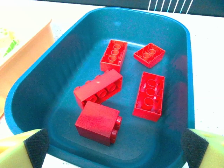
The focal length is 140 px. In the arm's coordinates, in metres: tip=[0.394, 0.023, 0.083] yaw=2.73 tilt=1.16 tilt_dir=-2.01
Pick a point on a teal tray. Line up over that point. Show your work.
Teal tray: at (42, 80)
Where the gripper would land: (110, 160)
Error right in the image ≈ -0.080 m
Error up in the image ≈ 0.071 m
Image right, in the arm's axes = (cos(yaw), sin(yaw)) = (cos(2.73), sin(2.73)) = (-0.916, 0.400)
Image up, in the arm's axes = (-sin(yaw), cos(yaw)) = (-0.400, -0.916)
Move = error right × image right + error up × image up = -0.080 × (-0.916, 0.400) + 0.071 × (-0.400, -0.916) = (0.045, -0.097) m
Goal = tip + move = (0.394, 0.023) + (0.045, -0.097) = (0.439, -0.074) m
Distance to move = √(0.045² + (-0.097)²) = 0.107 m
Lined up already (within 0.02 m)? 0.107 ≥ 0.02, so no
